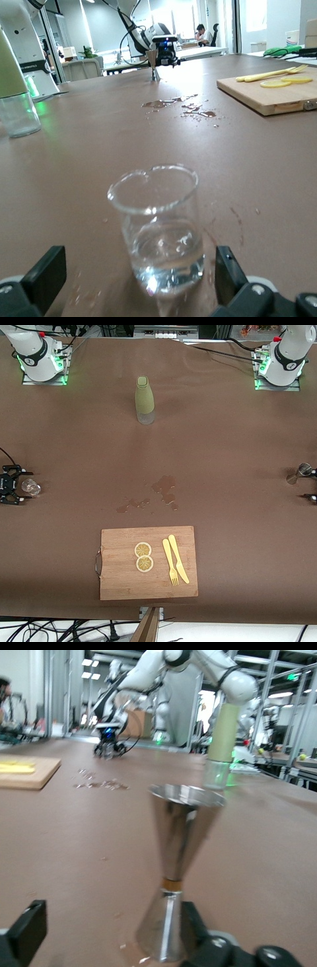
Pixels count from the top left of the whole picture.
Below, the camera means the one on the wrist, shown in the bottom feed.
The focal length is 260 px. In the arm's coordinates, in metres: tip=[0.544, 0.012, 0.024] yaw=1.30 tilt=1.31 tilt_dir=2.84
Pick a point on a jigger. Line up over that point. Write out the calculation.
Jigger: at (181, 868)
Spot straight below the gripper: (110, 952)
Offset right in the picture ≈ 0.046 m
Offset up in the picture ≈ 0.027 m
Picture right, in the arm's axes = (cos(yaw), sin(yaw)) = (cos(1.30), sin(1.30)) = (0.267, 0.964)
Picture up, in the arm's axes = (-sin(yaw), cos(yaw)) = (-0.964, 0.267)
Move = offset right × picture right + offset up × picture up = 0.046 × (0.267, 0.964) + 0.027 × (-0.964, 0.267) = (-0.014, 0.052) m
Goal = tip + move = (0.544, 0.012) + (-0.014, 0.052) = (0.530, 0.064) m
Distance to move = √((-0.014)² + 0.052²) = 0.054 m
Lined up before moving (within 0.02 m)? 0.054 ≥ 0.02, so no
